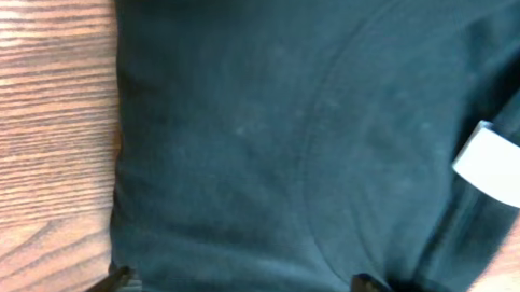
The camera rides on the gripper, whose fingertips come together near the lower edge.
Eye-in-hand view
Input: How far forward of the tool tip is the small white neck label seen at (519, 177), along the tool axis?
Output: 4.1 inches.
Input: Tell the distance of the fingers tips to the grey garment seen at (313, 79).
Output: 4.2 inches.
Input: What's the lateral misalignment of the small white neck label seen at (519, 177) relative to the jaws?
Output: Right: 6.2 inches.
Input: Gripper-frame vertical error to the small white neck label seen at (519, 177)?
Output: Down: 0.9 inches.
